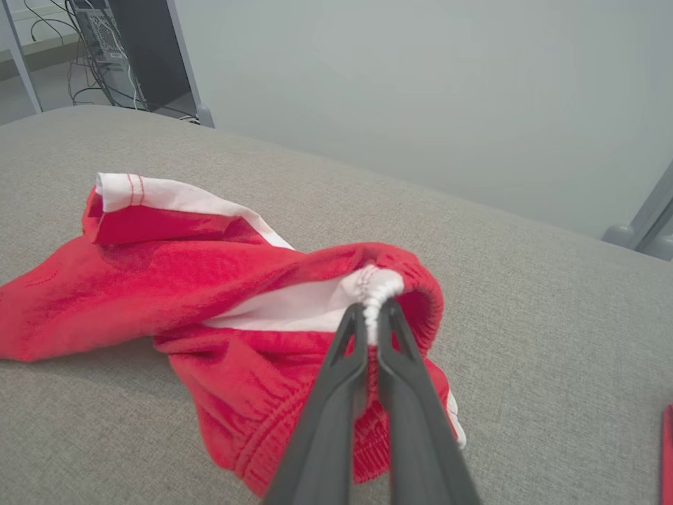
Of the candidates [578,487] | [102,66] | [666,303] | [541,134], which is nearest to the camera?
[578,487]

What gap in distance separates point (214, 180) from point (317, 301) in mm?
280

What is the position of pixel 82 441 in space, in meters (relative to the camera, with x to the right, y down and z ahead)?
(-0.131, 0.098, 0.185)

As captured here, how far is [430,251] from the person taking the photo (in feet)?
0.946

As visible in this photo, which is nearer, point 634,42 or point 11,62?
point 634,42

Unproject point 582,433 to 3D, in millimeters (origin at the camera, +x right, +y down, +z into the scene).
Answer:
(137, 101, 179)

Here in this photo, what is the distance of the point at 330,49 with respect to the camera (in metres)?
0.612

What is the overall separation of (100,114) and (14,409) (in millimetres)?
459

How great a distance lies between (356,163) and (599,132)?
0.432 meters

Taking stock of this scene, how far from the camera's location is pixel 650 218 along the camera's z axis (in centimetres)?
50.2

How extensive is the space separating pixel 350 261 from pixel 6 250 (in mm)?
325

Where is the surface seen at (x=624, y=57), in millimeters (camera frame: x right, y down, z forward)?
(375, -256, 408)

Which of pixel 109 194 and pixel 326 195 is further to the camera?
pixel 326 195

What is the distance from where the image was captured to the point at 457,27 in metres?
0.490

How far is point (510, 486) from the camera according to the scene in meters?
0.162

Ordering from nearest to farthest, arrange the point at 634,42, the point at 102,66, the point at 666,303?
the point at 666,303 < the point at 634,42 < the point at 102,66

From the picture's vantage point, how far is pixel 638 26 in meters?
0.383

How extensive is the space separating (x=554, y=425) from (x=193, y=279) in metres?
0.213

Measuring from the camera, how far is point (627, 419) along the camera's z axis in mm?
184

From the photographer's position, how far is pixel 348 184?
37.3 centimetres

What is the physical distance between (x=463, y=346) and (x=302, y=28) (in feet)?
2.045

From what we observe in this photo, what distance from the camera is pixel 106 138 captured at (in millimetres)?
454
